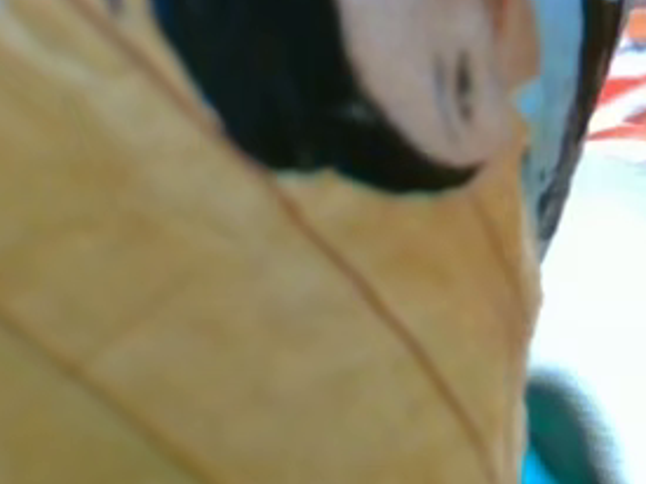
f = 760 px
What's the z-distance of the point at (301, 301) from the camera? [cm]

Estimated at 7.5 cm.

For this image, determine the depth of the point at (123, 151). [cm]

That's 6.5 cm.

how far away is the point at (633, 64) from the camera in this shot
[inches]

About 7.3 in.

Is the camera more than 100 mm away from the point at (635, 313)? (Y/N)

Y

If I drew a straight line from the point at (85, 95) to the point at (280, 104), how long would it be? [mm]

My estimate is 20 mm.

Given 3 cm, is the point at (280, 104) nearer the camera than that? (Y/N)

N

